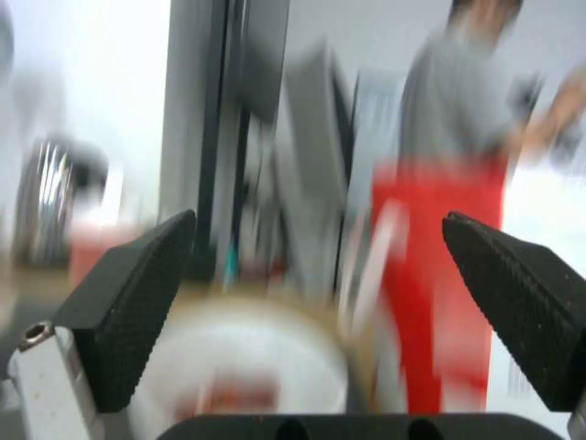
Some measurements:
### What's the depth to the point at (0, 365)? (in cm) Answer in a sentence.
I'd say 42.2 cm.

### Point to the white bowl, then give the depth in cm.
(245, 361), 43.3 cm

